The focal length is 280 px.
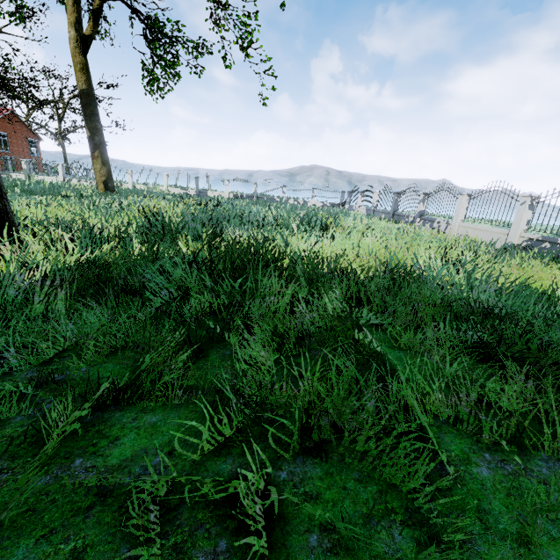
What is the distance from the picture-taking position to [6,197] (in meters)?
4.51

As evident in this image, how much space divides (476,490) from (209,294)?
3.25 metres

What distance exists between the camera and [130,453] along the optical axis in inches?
65.7

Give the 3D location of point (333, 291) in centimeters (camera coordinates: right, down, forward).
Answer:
(86, 19, 453)

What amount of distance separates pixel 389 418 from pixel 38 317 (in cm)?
357

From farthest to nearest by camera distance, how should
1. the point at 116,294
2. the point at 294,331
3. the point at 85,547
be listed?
the point at 116,294, the point at 294,331, the point at 85,547

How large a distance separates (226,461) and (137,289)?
3146 millimetres

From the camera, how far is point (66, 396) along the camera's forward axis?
6.73 ft

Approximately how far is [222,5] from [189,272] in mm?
23391

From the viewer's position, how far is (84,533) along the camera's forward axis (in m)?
1.28

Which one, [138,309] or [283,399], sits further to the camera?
[138,309]

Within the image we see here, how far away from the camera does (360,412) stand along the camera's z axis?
2028 millimetres

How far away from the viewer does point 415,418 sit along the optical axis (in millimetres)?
2143

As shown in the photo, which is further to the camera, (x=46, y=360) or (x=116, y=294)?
(x=116, y=294)

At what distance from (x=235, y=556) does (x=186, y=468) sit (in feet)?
1.70

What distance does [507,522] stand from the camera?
1483 millimetres

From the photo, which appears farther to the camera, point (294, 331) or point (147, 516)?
point (294, 331)

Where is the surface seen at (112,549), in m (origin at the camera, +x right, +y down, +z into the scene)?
(-0.73, 1.18, 1.23)

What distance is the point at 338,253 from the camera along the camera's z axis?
299 inches

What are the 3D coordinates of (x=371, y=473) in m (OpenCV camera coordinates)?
(0.55, 1.16, 1.68)

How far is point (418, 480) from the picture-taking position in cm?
157

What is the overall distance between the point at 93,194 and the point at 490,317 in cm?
2148

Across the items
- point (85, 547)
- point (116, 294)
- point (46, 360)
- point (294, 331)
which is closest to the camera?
point (85, 547)
